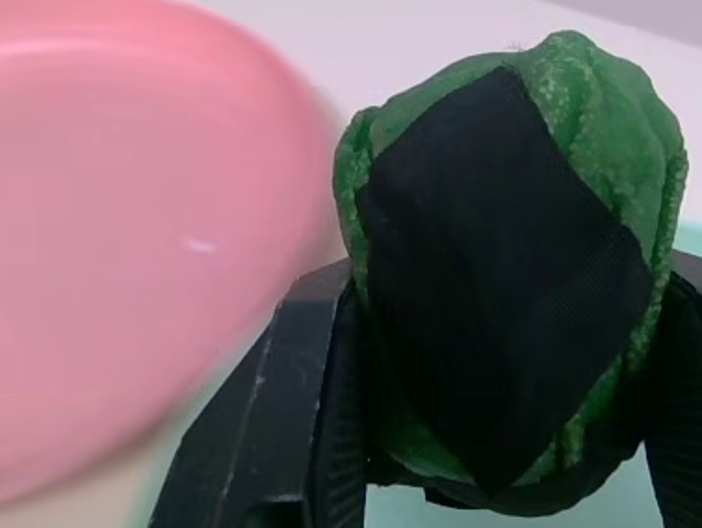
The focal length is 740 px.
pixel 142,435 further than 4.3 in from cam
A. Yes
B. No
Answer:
A.
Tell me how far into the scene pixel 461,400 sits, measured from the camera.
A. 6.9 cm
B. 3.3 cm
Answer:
A.
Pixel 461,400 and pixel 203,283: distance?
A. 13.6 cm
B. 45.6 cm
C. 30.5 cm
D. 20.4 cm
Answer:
A.
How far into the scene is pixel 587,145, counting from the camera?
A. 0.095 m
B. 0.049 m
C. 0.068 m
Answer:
C.
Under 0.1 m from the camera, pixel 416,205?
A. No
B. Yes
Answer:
B.
